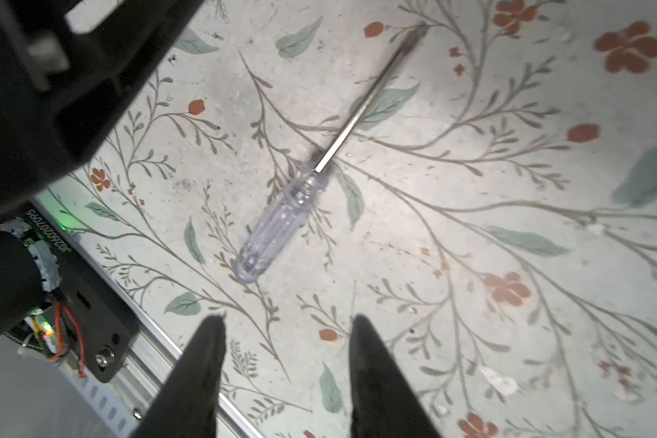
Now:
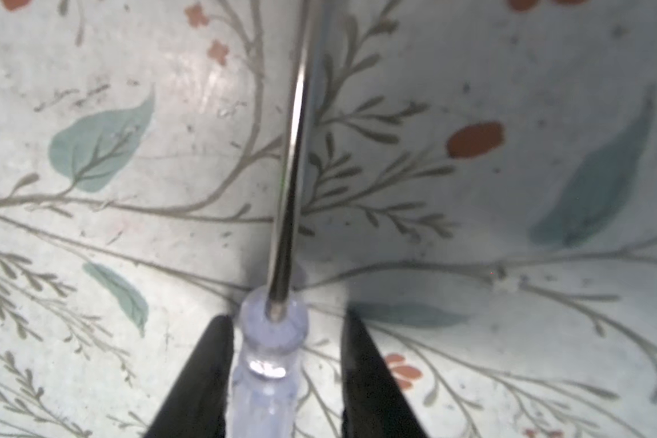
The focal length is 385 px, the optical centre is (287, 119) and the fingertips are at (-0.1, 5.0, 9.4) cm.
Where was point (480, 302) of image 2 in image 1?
[577, 239]
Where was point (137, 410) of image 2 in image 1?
[320, 293]
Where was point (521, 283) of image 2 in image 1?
[604, 229]
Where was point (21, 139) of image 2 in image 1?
[340, 96]
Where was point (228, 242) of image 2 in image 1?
[429, 172]
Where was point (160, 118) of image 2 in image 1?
[417, 96]
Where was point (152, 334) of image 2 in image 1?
[358, 230]
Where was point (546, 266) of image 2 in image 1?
[621, 219]
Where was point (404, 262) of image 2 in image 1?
[532, 202]
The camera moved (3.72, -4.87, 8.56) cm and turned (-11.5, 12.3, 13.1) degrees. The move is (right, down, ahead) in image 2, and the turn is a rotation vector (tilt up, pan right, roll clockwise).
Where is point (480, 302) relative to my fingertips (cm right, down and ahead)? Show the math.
Same point in image 1: (577, 239)
Lens distortion: small
With the camera's turn undone = (577, 239) rotated by (11.5, -12.3, -13.1) degrees = (468, 100)
Shift in y = 100 - 302 = -202 px
Pixels from centre = 100 - 119 = -19 px
Depth = (focal length * move down - pixels from centre * move ahead) / shift = (385 * (-4.87) - (-19) * 8.56) / (-202) = (-1874.95 - (-162.64)) / (-202) = -1712.31 / (-202) = 8.5 cm
Right of the camera ~ 4.3 cm
Down from the camera ~ 3.8 cm
From the fingertips = (right, down, depth) - fingertips = (4.3, 3.8, 8.5) - (-0.1, 5.0, 9.4) = (4.4, -1.2, -0.9) cm
Between the fingers? maybe
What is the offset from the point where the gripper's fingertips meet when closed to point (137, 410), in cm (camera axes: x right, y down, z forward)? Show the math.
Same point in image 1: (320, 293)
Lens distortion: small
With the camera's turn undone = (320, 293) rotated by (11.5, -12.3, -13.1) degrees = (266, 205)
Shift in y = 205 - 410 = -205 px
Pixels from centre = 205 - 119 = 86 px
Depth = (focal length * move down - pixels from centre * move ahead) / shift = (385 * (-4.87) - 86 * 8.56) / (-205) = (-1874.95 - 736.16) / (-205) = -2611.11 / (-205) = 12.7 cm
Right of the camera ~ -4.9 cm
Down from the camera ~ 9.0 cm
From the fingertips = (right, down, depth) - fingertips = (-4.9, 9.0, 12.7) - (-0.1, 5.0, 9.4) = (-4.8, 4.0, 3.3) cm
Between the fingers? no
